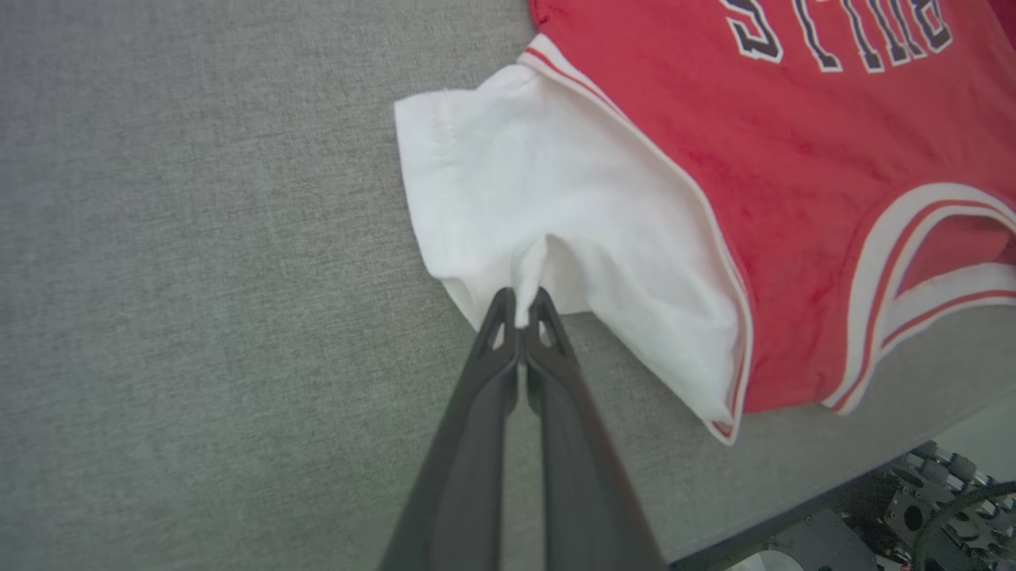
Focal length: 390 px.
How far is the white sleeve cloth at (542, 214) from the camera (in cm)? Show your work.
Real size ≈ 12.4 cm
Opposite edges: (400, 155), (733, 295)
Apparent size = √((733 − 400)² + (295 − 155)²) = 361 px
Depth = focal length × real size ÷ apparent size = 390 × 12.4 ÷ 361 = 13.4 cm
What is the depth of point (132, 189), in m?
0.114
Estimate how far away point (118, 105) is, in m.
0.117
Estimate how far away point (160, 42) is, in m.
0.122
